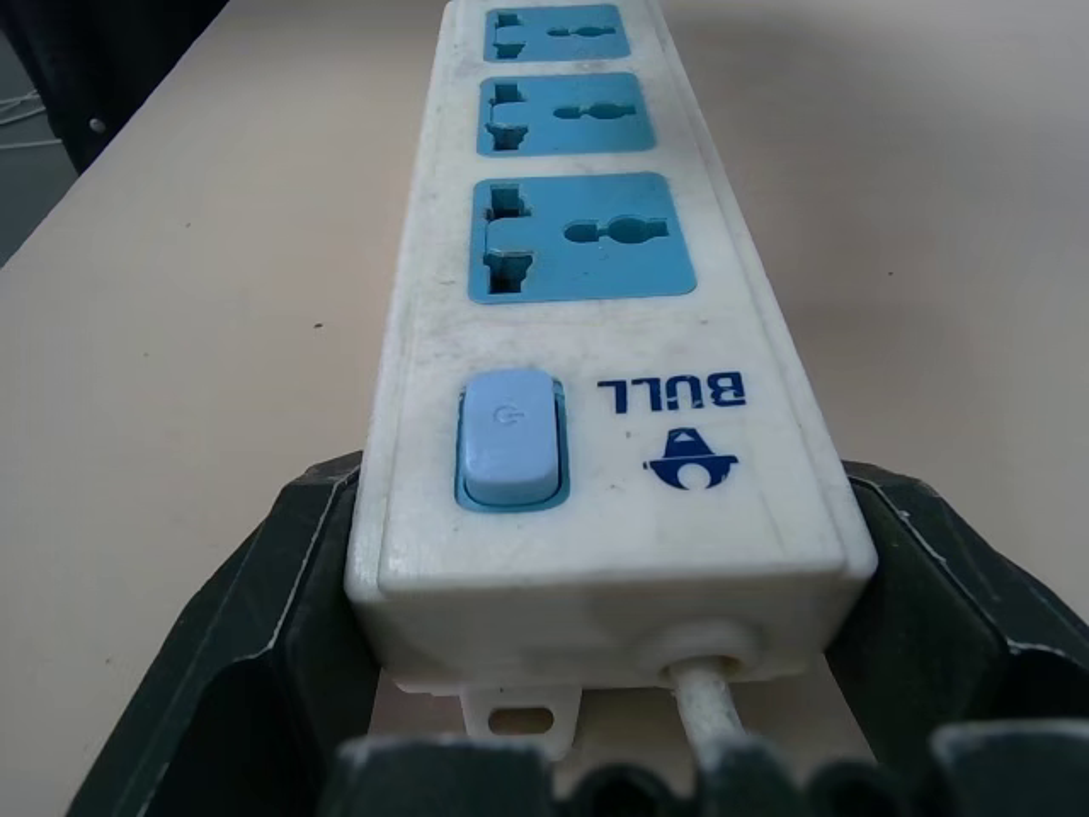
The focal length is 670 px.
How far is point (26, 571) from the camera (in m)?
0.10
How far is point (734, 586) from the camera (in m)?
0.07
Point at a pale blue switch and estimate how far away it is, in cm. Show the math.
Location: (507, 441)
Opposite edges: (458, 439), (564, 439)
Size in pixels = 564 - 458 = 106 px
Real size ~ 1.1 cm
Depth = focal length * real size / size in pixels = 670 * 1.1 / 106 = 7.0 cm
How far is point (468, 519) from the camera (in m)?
0.07
